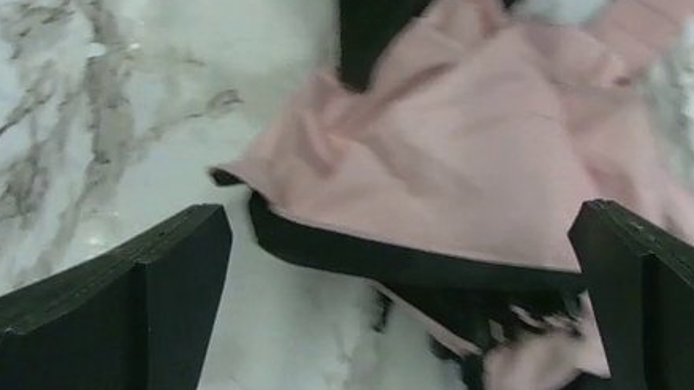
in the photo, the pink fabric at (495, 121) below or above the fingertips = above
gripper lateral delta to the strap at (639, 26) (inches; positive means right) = 4.1
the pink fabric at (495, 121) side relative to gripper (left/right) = right
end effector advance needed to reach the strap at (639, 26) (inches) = 5.4
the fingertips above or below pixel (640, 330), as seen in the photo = above
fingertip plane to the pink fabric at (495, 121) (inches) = 1.9
